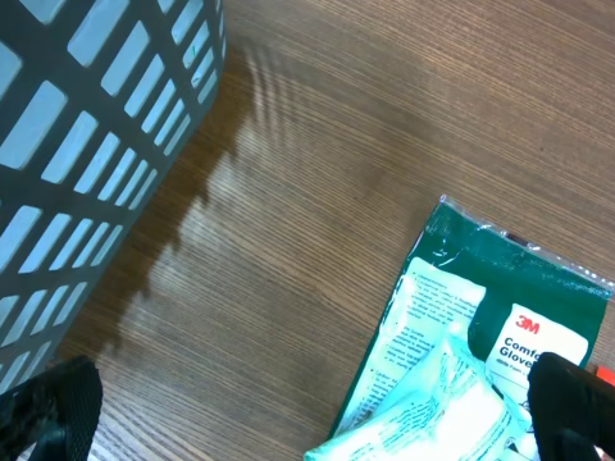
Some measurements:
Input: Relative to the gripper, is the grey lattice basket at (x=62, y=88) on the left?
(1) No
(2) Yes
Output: 2
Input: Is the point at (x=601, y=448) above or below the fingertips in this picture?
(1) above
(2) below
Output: 2
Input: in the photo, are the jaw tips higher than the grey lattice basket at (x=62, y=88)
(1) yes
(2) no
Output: 2
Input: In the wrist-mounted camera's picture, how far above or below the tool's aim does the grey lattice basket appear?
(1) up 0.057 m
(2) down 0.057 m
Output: 1
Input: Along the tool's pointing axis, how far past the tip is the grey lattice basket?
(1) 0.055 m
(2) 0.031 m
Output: 1
